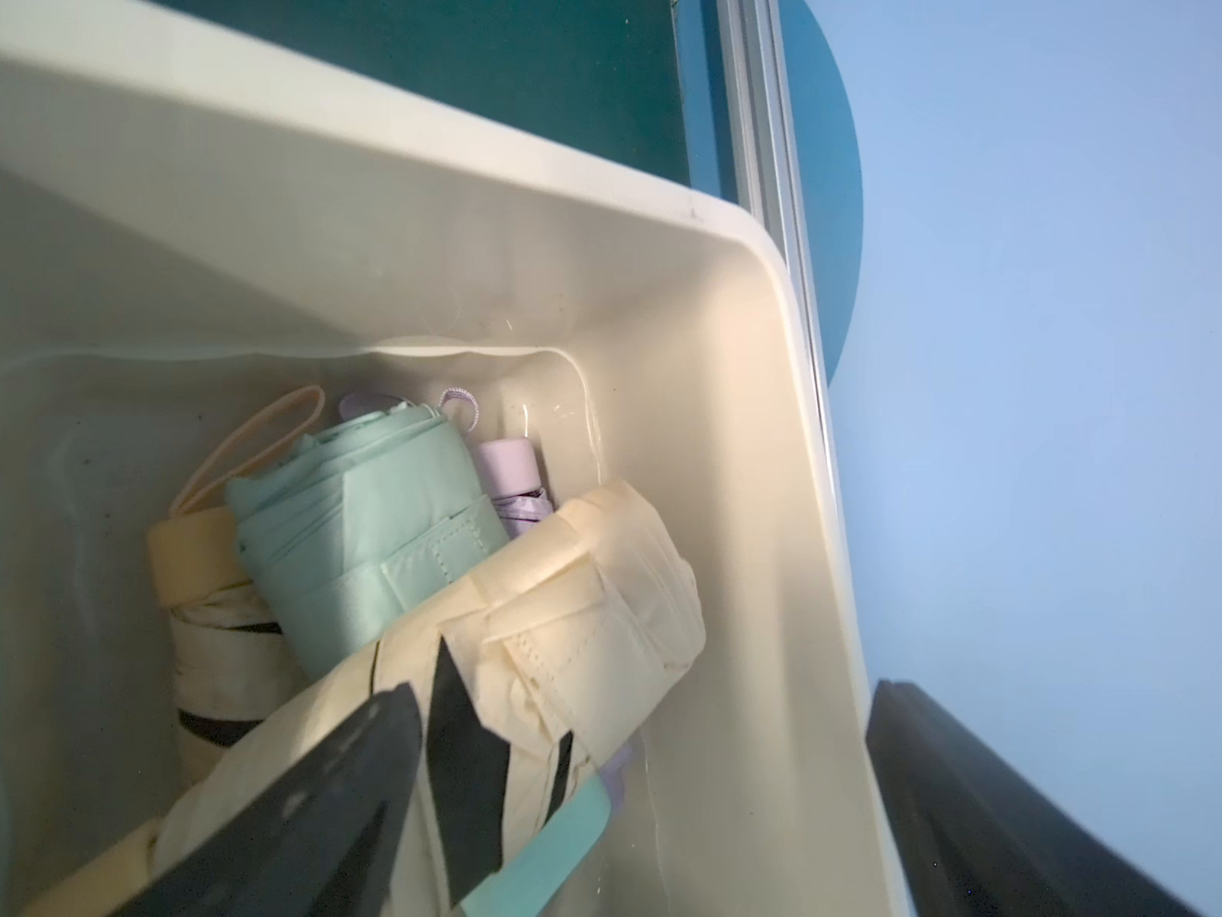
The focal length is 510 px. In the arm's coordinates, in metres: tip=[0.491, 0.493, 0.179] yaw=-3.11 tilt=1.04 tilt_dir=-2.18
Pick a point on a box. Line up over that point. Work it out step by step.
Box: pixel (699, 356)
Where the gripper would land: (546, 707)
Error right in the picture ≈ 0.061 m
Error up in the picture ≈ 0.102 m
Picture right, in the arm's axes = (cos(yaw), sin(yaw)) = (cos(-3.11), sin(-3.11)) = (-1.000, -0.032)
Picture up, in the arm's axes = (-sin(yaw), cos(yaw)) = (0.032, -1.000)
Move = error right * picture right + error up * picture up = 0.061 * (-1.000, -0.032) + 0.102 * (0.032, -1.000) = (-0.058, -0.104) m
Target = tip + move = (0.491, 0.493) + (-0.058, -0.104) = (0.433, 0.389) m
Length of the move = sqrt((-0.058)^2 + (-0.104)^2) = 0.119 m
Lined up already (within 0.02 m)? 0.119 >= 0.02, so no
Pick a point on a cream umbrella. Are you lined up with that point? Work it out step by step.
Cream umbrella: pixel (579, 603)
Where the gripper would land: (546, 707)
Error right in the picture ≈ 0.007 m
Error up in the picture ≈ 0.021 m
Picture right, in the arm's axes = (cos(yaw), sin(yaw)) = (cos(-3.11), sin(-3.11)) = (-1.000, -0.032)
Picture up, in the arm's axes = (-sin(yaw), cos(yaw)) = (0.032, -1.000)
Move = error right * picture right + error up * picture up = 0.007 * (-1.000, -0.032) + 0.021 * (0.032, -1.000) = (-0.006, -0.021) m
Target = tip + move = (0.491, 0.493) + (-0.006, -0.021) = (0.485, 0.472) m
Length of the move = sqrt((-0.006)^2 + (-0.021)^2) = 0.022 m
Lined up (within 0.02 m)? 0.022 >= 0.02, so no
